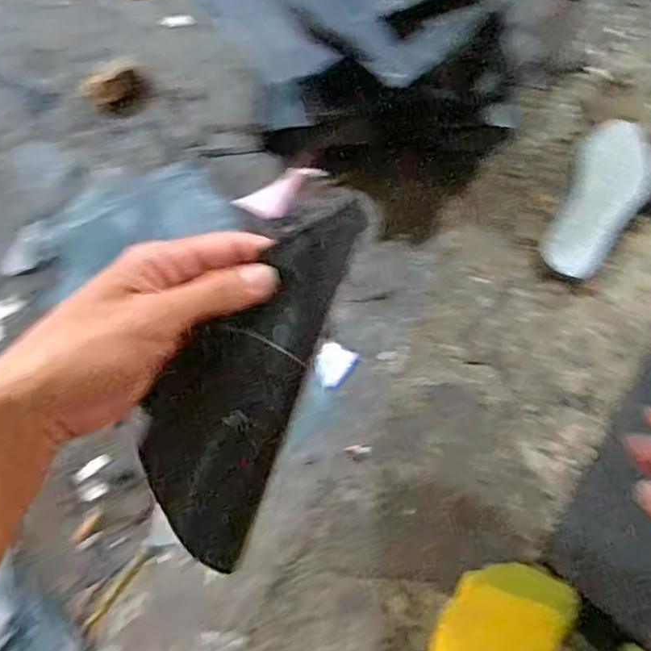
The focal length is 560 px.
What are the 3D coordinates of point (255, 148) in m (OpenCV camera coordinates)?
(-0.095, -0.258, 0.823)

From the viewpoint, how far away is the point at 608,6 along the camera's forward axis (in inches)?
28.16

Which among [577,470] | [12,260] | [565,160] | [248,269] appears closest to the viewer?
[248,269]

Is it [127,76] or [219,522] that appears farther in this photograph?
[127,76]

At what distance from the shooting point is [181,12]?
914mm

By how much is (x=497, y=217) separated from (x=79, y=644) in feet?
2.08

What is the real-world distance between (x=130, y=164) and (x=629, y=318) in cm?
71.6

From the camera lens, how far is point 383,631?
0.61 meters

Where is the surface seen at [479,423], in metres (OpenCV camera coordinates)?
(0.176, 0.106, 0.633)

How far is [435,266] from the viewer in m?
0.70

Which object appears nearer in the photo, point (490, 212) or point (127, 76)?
point (490, 212)

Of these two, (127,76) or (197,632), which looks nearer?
(197,632)

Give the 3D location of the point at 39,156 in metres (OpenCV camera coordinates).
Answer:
(-0.400, -0.254, 0.896)

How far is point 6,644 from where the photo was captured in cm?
72.0

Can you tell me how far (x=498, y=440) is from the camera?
0.63 meters

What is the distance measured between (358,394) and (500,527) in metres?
0.20

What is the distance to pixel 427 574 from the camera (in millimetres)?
609

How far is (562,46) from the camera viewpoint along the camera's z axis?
73.8 centimetres

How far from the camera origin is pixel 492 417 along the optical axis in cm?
63.3

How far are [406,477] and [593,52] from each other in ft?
2.08

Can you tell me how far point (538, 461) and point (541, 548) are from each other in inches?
3.26

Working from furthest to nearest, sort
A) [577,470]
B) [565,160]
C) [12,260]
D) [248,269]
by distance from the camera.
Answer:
[12,260]
[565,160]
[577,470]
[248,269]

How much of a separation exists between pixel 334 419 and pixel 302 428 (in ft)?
0.12
